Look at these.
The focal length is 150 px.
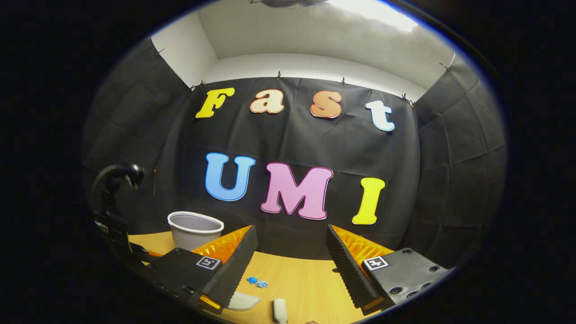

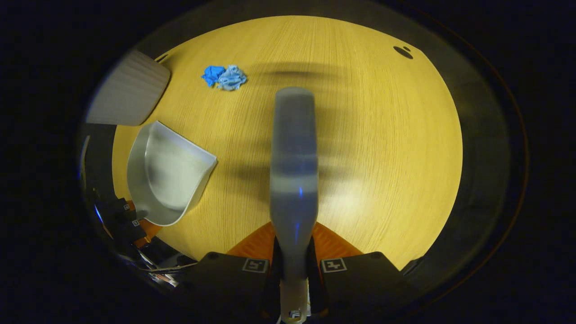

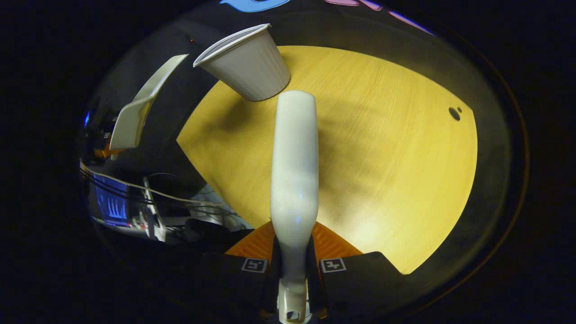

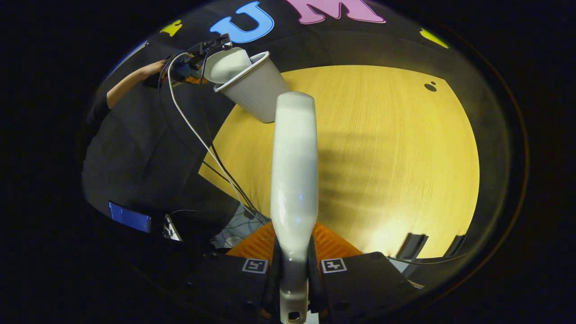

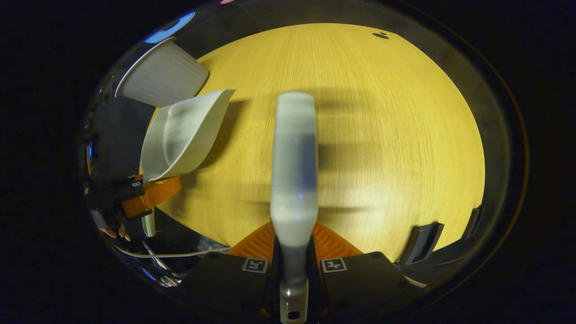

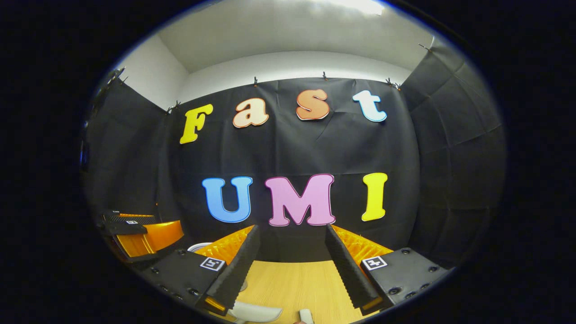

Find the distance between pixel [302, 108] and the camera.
Approx. 19.7 inches.

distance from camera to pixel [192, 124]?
Approx. 21.5 inches.

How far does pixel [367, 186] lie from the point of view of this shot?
Approx. 17.6 inches.

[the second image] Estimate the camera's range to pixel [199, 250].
Approx. 8.1 inches.

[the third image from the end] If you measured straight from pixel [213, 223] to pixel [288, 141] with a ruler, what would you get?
Approx. 50.4 inches.

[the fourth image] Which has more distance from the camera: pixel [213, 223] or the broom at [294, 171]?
Pixel [213, 223].

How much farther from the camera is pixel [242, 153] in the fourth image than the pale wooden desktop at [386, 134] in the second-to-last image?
14.2 inches.

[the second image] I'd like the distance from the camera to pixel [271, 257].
Approx. 3.0 inches.

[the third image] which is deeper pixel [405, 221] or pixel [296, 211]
Pixel [405, 221].

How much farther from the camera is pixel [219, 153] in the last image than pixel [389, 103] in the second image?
14.0 inches.

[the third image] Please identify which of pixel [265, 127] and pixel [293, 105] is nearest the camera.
Pixel [293, 105].

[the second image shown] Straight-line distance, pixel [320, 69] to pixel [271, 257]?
Approx. 10.0 inches.

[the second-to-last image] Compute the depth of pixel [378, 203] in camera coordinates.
Approx. 5.9 inches.

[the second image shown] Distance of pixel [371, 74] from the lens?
Approx. 6.2 inches.

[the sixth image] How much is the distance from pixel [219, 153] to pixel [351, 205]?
Approx. 21.2 inches.

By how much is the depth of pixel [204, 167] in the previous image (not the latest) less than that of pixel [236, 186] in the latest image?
10.9 inches.

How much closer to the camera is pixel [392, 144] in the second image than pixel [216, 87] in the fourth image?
6.1 inches.

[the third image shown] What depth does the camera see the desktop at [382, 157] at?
Approx. 10.2 inches.

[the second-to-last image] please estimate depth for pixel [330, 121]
Approx. 6.9 inches.

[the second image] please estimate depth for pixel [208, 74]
Approx. 6.3 inches.

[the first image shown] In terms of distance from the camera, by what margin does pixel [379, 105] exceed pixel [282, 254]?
Approx. 3.9 inches.

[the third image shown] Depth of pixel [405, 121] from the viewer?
Approx. 9.5 inches.

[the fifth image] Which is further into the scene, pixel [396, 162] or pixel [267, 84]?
Pixel [267, 84].

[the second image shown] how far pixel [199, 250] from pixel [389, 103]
Approx. 18.2 inches.

